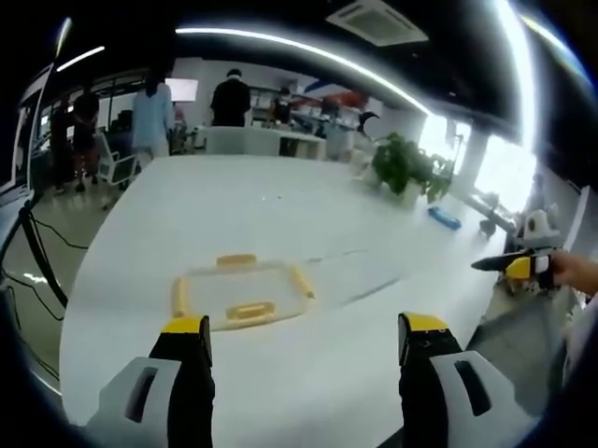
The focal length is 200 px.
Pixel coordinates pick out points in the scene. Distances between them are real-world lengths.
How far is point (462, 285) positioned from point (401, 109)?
6187 mm

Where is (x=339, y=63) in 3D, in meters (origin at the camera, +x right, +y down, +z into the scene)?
(0.795, -3.738, 3.415)

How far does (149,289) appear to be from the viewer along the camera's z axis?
0.21m

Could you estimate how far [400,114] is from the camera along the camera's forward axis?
15.792 feet

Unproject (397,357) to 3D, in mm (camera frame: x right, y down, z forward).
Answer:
(126, 181, 204)

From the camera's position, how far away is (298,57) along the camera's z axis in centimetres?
336.2

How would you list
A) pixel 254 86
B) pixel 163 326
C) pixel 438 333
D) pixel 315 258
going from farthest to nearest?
1. pixel 254 86
2. pixel 315 258
3. pixel 163 326
4. pixel 438 333

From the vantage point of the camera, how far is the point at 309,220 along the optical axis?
1.629 ft

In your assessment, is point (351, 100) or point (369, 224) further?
point (351, 100)

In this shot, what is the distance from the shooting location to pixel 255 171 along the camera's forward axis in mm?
786

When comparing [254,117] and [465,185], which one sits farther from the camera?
[254,117]

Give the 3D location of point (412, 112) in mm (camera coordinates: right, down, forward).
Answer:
(3159, -3299, 4538)

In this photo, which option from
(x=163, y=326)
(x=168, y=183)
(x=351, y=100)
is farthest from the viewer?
(x=351, y=100)

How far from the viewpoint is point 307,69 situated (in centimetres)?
380.7

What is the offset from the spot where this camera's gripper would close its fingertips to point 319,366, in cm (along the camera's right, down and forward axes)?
(1.9, 11.5, 6.3)

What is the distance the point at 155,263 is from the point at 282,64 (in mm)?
5208

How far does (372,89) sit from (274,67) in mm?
2624

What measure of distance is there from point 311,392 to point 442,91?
18.072 feet

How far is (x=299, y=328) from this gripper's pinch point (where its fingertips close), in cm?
13.7

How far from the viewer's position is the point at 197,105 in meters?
3.41

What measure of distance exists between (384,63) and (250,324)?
489.1cm

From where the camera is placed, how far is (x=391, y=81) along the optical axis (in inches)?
140.18

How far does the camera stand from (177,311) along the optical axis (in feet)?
0.66

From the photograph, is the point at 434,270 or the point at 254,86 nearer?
the point at 434,270

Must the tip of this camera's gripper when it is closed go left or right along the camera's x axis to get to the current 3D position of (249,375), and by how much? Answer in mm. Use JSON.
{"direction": "left", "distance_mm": 57}

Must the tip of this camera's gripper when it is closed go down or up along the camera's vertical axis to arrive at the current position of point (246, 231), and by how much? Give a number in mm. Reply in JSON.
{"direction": "up", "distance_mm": 35}

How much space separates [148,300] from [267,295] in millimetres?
181
